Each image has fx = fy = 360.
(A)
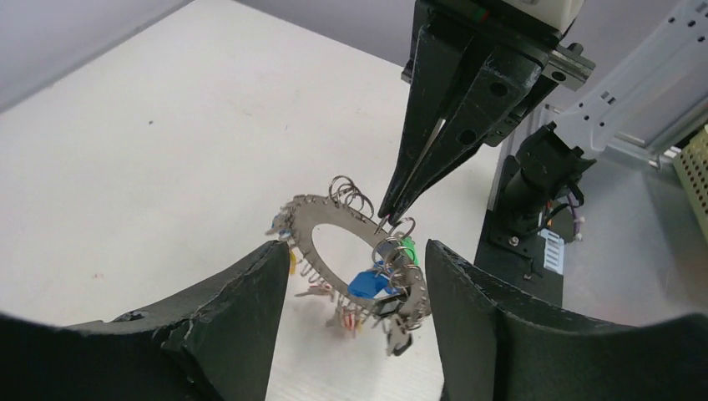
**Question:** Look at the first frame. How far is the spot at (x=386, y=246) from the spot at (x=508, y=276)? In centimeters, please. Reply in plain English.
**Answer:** Measured in 3D, the distance from the spot at (x=386, y=246) to the spot at (x=508, y=276) is 31.9 cm.

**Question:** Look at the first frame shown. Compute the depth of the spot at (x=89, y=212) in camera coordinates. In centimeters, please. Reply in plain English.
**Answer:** The spot at (x=89, y=212) appears at a camera distance of 46.3 cm.

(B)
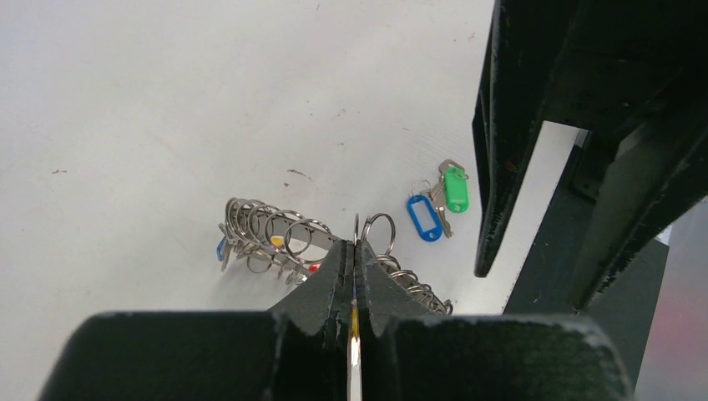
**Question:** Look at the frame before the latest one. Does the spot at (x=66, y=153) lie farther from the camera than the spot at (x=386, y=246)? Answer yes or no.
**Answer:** yes

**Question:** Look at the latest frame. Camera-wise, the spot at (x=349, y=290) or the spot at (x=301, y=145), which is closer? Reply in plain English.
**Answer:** Comparing how far the spot at (x=349, y=290) and the spot at (x=301, y=145) are from the camera, the nearer is the spot at (x=349, y=290).

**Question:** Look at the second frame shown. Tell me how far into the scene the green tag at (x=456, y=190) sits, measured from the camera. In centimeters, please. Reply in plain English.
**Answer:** Looking through the camera, the green tag at (x=456, y=190) is about 36.7 cm away.

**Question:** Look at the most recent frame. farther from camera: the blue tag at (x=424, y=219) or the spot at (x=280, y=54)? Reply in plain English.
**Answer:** Between the spot at (x=280, y=54) and the blue tag at (x=424, y=219), the one that lies farther from the camera is the spot at (x=280, y=54).

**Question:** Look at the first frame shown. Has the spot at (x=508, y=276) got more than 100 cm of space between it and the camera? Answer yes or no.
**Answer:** no

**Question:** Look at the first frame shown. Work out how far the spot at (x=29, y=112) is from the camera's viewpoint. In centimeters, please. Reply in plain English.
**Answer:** From where the picture was taken, the spot at (x=29, y=112) is about 54.1 cm away.

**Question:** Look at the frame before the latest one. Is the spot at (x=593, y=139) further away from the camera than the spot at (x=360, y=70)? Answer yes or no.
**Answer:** no

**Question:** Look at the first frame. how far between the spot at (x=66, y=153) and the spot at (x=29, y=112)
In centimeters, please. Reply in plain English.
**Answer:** The distance of the spot at (x=66, y=153) from the spot at (x=29, y=112) is about 11.1 cm.

